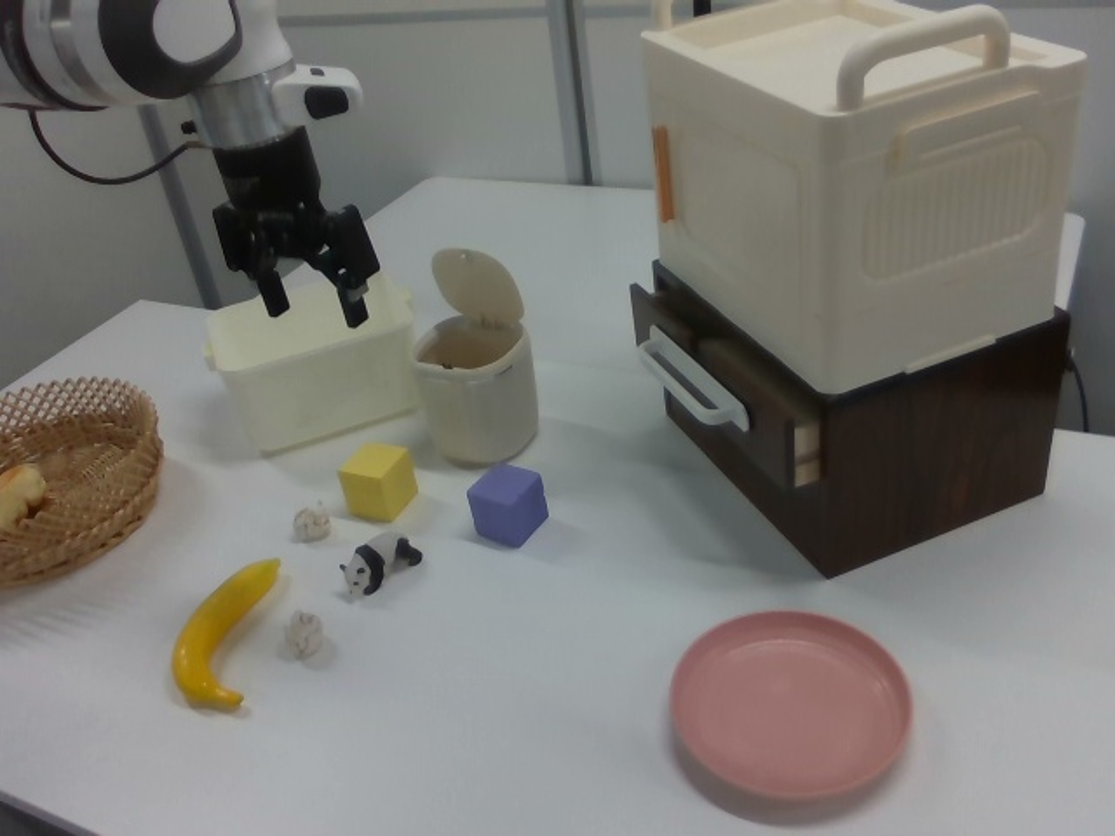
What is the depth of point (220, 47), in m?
0.725
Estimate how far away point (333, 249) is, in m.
0.876
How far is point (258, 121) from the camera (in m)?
0.794
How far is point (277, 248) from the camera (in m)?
0.886
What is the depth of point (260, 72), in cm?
78.7
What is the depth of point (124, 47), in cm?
67.7
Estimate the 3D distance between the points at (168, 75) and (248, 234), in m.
0.232
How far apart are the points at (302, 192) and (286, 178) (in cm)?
1.8
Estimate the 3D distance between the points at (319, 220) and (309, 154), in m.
0.053
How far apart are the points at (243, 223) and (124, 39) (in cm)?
23.9
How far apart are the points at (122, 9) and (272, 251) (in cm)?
25.4
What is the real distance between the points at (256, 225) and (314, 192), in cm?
6.7
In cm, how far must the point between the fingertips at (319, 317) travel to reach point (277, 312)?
4.4
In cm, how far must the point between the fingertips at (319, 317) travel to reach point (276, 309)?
4.5
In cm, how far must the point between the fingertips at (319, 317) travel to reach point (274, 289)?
5.0
